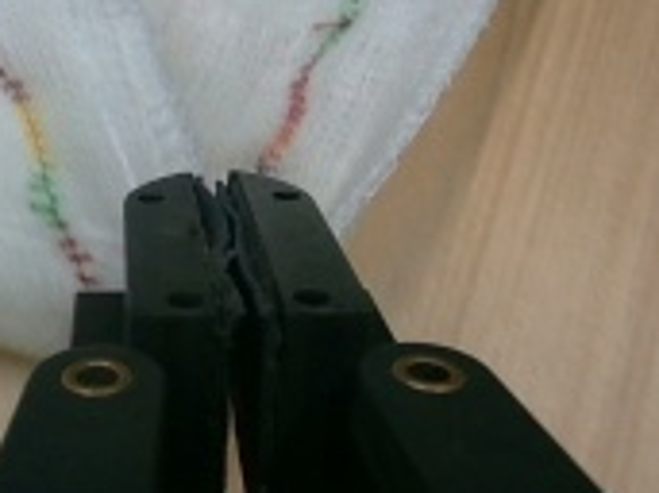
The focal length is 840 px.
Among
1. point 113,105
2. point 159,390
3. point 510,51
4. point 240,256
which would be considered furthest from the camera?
point 510,51

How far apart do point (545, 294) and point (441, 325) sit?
0.017 metres

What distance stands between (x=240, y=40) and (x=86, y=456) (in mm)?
94

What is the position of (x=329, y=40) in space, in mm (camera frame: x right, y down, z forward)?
(-1, -34, 141)

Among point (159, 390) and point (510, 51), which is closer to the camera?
point (159, 390)

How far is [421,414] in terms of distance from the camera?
7.3 cm

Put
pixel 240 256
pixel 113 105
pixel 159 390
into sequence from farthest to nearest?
pixel 113 105 → pixel 240 256 → pixel 159 390

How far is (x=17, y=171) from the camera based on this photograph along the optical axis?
0.121 meters

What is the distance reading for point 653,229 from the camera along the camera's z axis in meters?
0.146

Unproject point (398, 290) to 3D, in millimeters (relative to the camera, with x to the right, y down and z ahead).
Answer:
(10, 7, 136)

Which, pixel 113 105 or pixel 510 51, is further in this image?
pixel 510 51

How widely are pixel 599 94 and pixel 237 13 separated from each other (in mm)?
63

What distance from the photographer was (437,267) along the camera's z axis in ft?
0.454

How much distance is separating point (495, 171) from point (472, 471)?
86 mm

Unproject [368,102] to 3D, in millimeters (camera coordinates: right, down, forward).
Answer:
(5, -22, 135)

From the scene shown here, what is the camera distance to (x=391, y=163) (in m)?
0.137

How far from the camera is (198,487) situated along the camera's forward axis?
85mm

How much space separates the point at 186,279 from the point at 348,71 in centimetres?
6.2

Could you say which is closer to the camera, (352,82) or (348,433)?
(348,433)

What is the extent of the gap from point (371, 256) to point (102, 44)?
0.055 m

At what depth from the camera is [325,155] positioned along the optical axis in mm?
130

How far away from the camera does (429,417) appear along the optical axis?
7.3cm

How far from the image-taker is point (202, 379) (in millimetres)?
83
